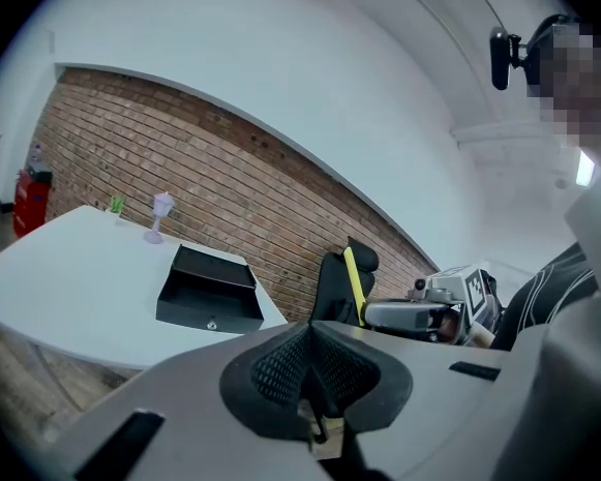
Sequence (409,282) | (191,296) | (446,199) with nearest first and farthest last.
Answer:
(191,296)
(446,199)
(409,282)

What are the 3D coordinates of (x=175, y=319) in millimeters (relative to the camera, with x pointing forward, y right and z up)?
(253, -262, -161)

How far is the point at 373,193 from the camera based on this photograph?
3.049 feet

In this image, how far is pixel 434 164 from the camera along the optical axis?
1.06 m

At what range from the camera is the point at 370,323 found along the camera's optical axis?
0.468ft

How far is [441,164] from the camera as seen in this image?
109.1cm

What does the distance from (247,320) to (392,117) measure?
1.42 m

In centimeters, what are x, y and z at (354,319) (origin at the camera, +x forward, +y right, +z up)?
(82.3, 31.4, -46.2)

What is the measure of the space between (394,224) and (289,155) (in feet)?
2.95

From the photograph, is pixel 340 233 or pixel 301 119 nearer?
pixel 301 119

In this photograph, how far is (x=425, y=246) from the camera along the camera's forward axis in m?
1.22

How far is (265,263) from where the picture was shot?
37.73 inches

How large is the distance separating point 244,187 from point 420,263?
1831 millimetres

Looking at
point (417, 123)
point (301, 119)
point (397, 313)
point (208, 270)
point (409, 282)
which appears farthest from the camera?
point (409, 282)

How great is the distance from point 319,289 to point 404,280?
1.18m

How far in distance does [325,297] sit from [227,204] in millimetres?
764

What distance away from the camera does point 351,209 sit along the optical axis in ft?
3.45

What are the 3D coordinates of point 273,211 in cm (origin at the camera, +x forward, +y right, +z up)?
(90.8, -15.9, 17.2)

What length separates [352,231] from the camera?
109.2 cm

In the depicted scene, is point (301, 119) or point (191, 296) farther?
point (301, 119)

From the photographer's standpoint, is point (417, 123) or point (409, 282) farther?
point (409, 282)

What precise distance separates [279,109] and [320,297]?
1.03 meters

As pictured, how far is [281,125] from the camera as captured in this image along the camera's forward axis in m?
0.69
